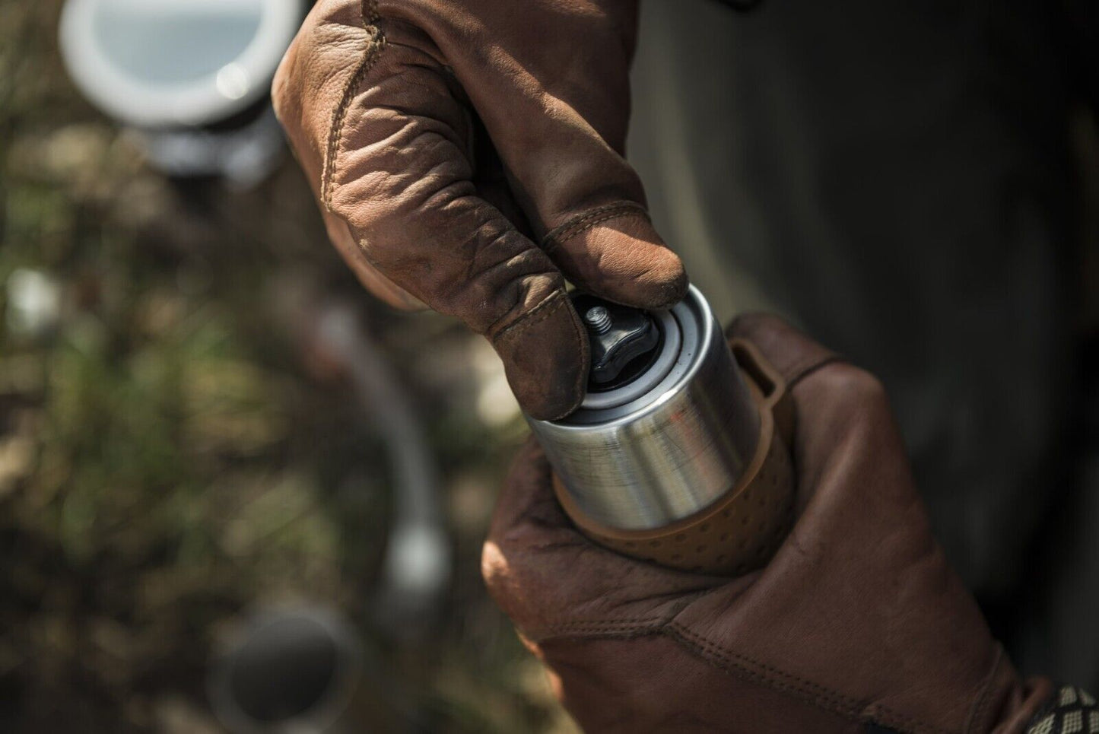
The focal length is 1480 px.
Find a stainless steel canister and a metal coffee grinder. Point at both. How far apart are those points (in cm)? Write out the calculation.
Stainless steel canister: at (659, 430), depth: about 32.7 cm
Metal coffee grinder: at (674, 441), depth: about 33.0 cm
Difference across the image: about 0.4 cm
Depth difference = 33.0 - 32.7 = 0.3 cm
Straight-line distance = sqrt(difference across the image^2 + depth difference^2) = sqrt(0.4^2 + 0.3^2) = 0.5 cm
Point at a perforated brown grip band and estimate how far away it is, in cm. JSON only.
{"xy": [736, 511], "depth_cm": 34.8}
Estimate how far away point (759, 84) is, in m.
0.47
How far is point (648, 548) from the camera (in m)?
0.35
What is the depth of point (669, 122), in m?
0.49
